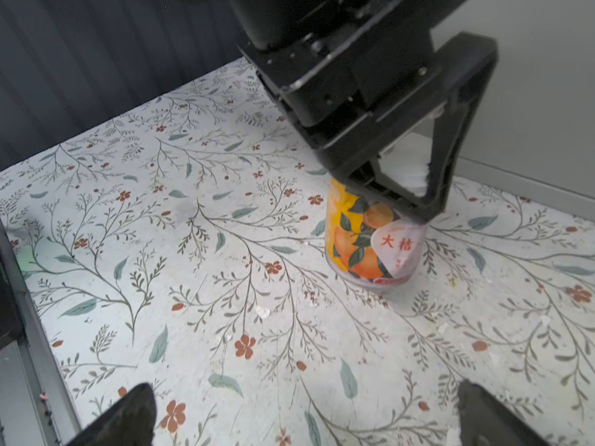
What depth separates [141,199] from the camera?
0.40m

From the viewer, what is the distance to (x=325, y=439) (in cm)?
19.5

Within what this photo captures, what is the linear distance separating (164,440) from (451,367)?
0.664 feet

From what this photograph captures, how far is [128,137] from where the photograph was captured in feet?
1.72

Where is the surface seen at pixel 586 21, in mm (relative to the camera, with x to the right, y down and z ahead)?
(202, -131, 207)

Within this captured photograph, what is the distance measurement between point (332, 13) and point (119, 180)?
424 millimetres

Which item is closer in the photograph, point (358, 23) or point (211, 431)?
point (358, 23)

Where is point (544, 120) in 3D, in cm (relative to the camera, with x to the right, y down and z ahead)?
(21.3, -8.2, 25.7)

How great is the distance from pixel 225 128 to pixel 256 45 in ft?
1.32

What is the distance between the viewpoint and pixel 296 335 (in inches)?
9.68

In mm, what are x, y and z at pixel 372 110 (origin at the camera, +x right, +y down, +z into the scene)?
(25, -35, 100)

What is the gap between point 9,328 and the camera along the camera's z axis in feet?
0.93

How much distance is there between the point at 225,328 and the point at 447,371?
0.566ft

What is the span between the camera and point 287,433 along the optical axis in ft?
0.66

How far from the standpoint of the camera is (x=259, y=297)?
0.28m

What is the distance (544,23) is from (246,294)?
1.019 feet

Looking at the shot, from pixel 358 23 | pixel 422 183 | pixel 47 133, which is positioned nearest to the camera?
pixel 358 23

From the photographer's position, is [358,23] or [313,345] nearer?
[358,23]

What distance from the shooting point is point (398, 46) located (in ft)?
0.30

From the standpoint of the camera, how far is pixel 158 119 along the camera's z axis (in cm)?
55.8

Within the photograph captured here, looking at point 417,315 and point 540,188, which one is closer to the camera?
point 417,315

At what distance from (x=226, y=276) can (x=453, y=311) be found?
7.93 inches

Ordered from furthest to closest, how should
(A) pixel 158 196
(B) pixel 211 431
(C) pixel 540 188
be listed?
1. (A) pixel 158 196
2. (C) pixel 540 188
3. (B) pixel 211 431
